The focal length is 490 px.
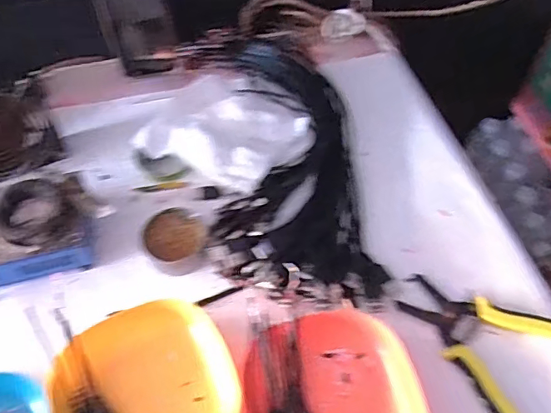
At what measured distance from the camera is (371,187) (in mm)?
525

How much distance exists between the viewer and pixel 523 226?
0.859 meters

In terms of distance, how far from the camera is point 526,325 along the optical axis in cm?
43.0

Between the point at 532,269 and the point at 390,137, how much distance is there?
0.208m

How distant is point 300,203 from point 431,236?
0.452 ft

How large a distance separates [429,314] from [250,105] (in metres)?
0.319

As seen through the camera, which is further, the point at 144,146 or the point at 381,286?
the point at 144,146

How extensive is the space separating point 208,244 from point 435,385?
0.241 metres

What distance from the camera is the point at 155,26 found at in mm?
610

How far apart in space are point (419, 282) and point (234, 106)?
0.292m

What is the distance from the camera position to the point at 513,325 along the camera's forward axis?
0.432 m

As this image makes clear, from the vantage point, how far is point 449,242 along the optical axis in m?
0.491

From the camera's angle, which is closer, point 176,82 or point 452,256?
point 452,256

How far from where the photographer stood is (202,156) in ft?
1.773

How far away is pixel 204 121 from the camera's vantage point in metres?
0.561

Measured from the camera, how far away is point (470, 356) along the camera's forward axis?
0.411 m

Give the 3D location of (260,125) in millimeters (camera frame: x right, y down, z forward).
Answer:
(-17, -96, 575)

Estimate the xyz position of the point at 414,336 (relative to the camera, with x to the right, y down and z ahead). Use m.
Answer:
(0.124, 0.116, 0.434)

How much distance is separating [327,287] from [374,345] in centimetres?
6.4

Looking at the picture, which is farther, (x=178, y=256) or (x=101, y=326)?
(x=178, y=256)

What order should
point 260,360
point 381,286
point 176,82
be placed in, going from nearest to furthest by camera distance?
point 260,360 → point 381,286 → point 176,82

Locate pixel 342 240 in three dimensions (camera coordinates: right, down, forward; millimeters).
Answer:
(68, 34, 493)

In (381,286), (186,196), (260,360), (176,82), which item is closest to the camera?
(260,360)
